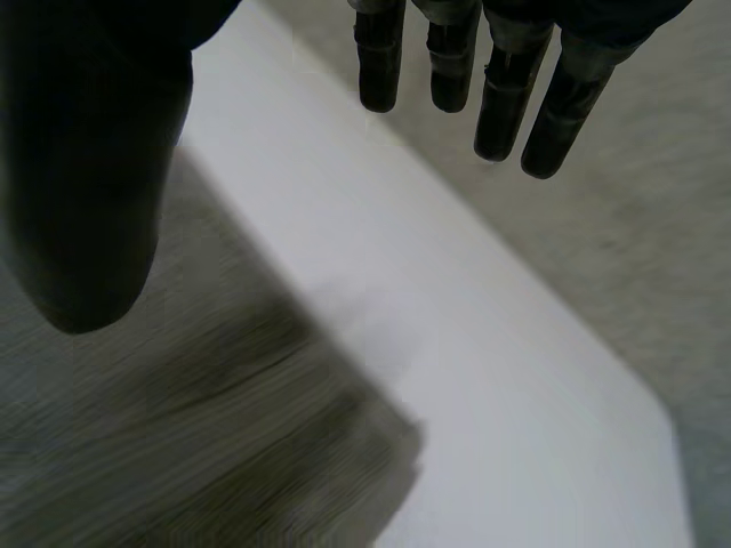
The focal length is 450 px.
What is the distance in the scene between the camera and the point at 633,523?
0.397m

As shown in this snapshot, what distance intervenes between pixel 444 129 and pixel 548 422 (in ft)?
1.547

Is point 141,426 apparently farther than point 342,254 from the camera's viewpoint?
No

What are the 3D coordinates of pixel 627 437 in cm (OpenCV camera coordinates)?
(30.2, 19.0, 50.6)

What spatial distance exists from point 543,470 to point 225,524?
0.269 m

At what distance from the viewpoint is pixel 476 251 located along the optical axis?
613 millimetres

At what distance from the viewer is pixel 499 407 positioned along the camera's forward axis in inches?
15.28

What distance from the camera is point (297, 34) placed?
797 millimetres

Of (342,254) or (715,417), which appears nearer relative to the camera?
(342,254)

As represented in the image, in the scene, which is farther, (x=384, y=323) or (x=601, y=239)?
(x=601, y=239)

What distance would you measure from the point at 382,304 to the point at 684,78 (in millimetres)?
495

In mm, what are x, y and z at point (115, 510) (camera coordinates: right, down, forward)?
(-101, 99, 183)

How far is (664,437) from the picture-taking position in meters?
0.578

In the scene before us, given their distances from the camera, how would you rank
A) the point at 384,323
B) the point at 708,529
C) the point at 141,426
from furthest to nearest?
the point at 708,529 → the point at 384,323 → the point at 141,426

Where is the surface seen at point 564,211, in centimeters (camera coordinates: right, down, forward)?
(29.8, -8.6, 65.7)

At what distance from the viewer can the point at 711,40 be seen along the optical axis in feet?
1.741

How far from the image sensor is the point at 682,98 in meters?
0.557

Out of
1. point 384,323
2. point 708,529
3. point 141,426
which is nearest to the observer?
point 141,426

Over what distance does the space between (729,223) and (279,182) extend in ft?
1.845

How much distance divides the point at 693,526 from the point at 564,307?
30.1cm

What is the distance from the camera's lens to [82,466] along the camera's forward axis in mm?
186

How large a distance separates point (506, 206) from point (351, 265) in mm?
391

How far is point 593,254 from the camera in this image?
652 millimetres
